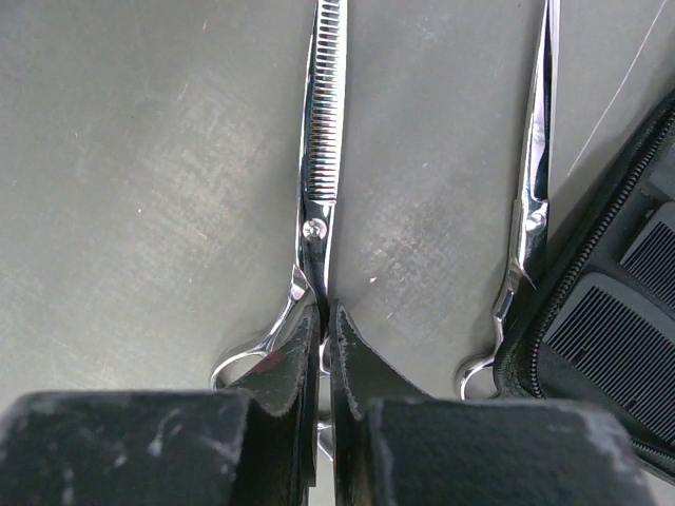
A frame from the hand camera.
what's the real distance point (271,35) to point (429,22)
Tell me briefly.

~49 millimetres

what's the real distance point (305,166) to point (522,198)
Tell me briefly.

~74 millimetres

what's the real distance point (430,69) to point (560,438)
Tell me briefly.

~123 millimetres

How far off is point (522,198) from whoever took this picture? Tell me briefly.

Its depth is about 139 millimetres.

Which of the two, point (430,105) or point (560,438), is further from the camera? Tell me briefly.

Point (430,105) is more distant.

